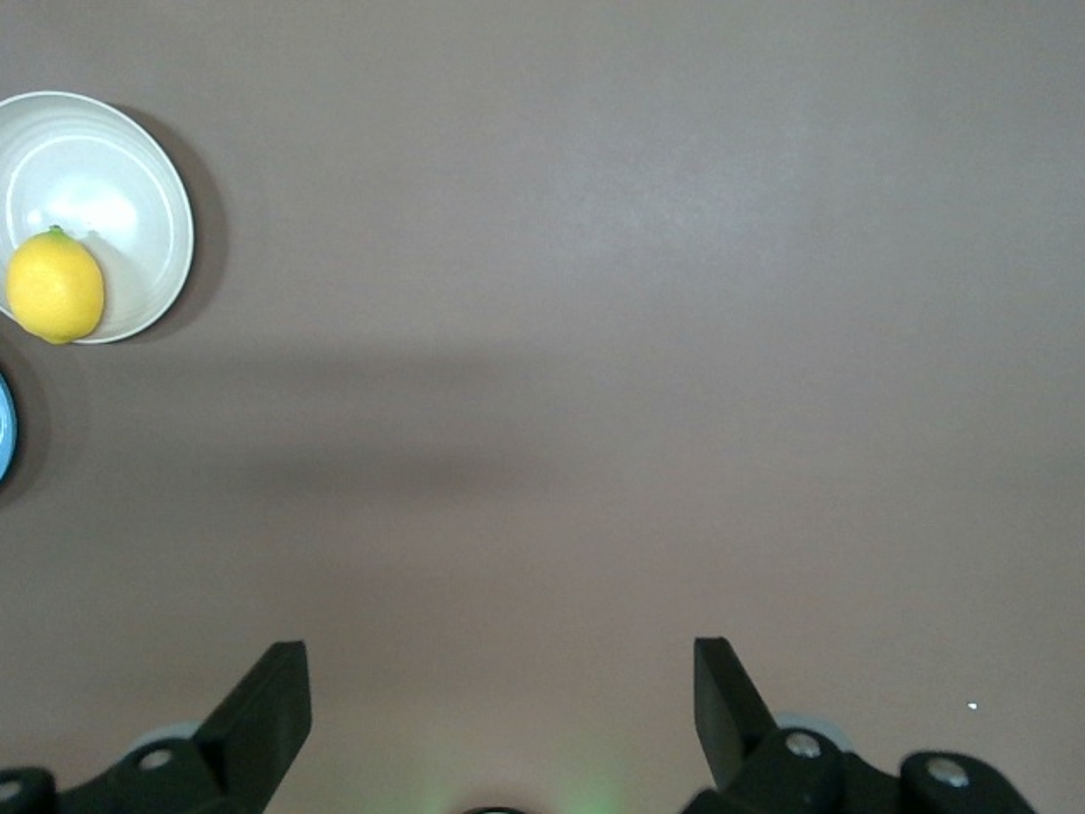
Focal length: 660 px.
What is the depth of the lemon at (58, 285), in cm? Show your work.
Actual size ≈ 7.5 cm
Endpoints: (19, 325), (90, 254)
Size in the image = sqrt((90 - 19)^2 + (325 - 254)^2) = 100 px
Distance = focal length * actual size / size in the image = 660 * 7.5 / 100 = 49.5 cm
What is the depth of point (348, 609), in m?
0.620
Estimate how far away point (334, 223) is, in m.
0.550
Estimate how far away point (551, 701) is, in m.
0.639
